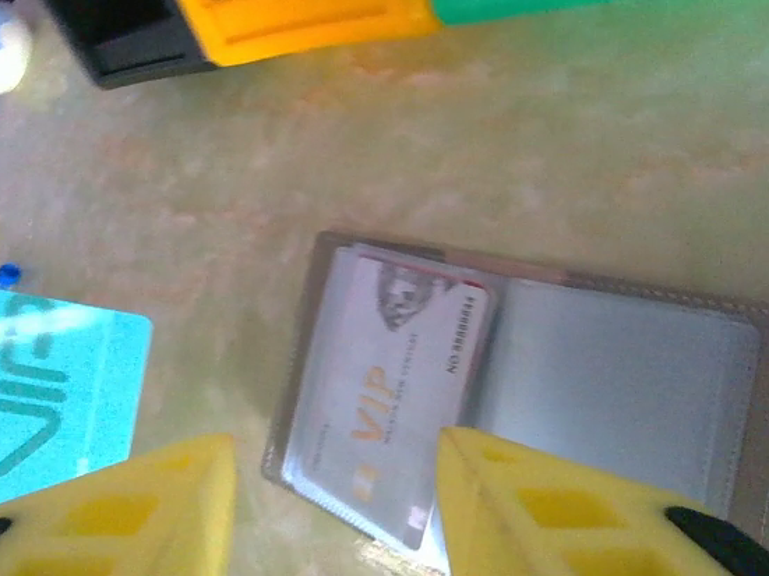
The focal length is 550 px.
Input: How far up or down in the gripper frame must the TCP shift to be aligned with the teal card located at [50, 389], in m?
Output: 0.033 meters down.
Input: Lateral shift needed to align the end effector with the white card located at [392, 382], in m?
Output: 0.021 meters right.
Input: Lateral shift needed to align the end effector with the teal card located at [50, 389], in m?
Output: 0.083 meters left.
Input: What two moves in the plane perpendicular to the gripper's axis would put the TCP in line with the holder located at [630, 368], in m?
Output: 0.081 meters right; 0.020 meters down.
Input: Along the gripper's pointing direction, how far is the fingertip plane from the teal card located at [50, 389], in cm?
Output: 5.7 centimeters.
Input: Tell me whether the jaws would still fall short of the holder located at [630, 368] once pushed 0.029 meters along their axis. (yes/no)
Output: Yes.
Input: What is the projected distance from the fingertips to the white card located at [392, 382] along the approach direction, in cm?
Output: 8.0 centimeters.
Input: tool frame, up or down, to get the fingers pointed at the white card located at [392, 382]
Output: Down.
